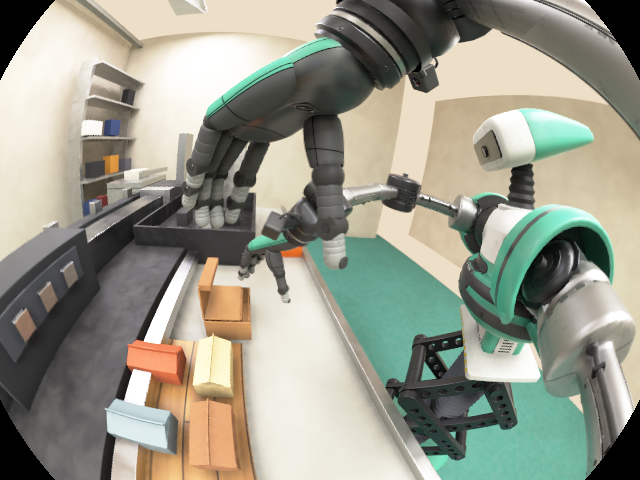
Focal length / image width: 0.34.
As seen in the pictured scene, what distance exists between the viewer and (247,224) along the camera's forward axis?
3.578ft

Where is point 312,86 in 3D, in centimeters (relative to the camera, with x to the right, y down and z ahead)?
(-0.4, -7.7, 8.9)

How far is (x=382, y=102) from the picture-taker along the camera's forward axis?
9.508ft

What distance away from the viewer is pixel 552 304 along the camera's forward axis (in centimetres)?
11.0

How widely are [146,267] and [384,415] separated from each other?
0.674 meters

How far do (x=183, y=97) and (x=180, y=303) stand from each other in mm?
3112

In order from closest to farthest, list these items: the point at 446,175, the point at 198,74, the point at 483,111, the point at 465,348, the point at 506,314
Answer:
the point at 506,314 → the point at 465,348 → the point at 198,74 → the point at 483,111 → the point at 446,175

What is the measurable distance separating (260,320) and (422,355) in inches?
18.15

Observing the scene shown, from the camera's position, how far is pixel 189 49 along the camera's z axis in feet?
5.873

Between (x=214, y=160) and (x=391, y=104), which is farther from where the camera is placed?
(x=391, y=104)

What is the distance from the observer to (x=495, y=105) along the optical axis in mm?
2161

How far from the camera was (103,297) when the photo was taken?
31.0cm

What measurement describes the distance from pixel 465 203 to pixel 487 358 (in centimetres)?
39.6

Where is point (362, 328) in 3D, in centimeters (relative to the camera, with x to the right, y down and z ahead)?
(33.8, 70.5, 159.6)

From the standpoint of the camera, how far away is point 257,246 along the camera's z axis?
1.223 feet

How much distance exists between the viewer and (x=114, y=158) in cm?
168.4

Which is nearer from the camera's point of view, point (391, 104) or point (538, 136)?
point (538, 136)

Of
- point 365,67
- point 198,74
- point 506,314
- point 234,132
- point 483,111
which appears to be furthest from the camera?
point 483,111

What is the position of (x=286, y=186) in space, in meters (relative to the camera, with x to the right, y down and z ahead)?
(-0.488, -0.780, 3.052)

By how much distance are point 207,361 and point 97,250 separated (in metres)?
0.479

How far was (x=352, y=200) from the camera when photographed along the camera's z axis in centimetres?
35.5

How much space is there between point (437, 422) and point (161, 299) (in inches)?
30.37

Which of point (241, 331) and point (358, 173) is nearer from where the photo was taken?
point (241, 331)
